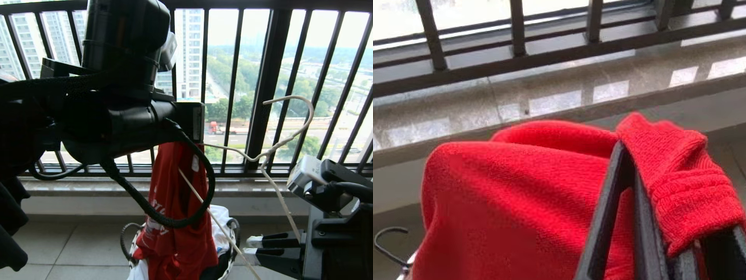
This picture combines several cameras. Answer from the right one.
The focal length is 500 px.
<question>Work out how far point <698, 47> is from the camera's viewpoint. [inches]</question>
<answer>around 37.4 inches</answer>
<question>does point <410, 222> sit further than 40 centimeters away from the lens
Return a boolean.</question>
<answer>true</answer>
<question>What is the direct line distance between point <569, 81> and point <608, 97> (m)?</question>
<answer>around 0.076 meters</answer>
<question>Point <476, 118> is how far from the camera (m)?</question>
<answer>around 0.842 meters</answer>
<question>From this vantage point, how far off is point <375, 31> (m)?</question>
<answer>around 0.819 meters</answer>
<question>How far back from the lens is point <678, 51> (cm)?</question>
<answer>around 94.3 centimeters</answer>
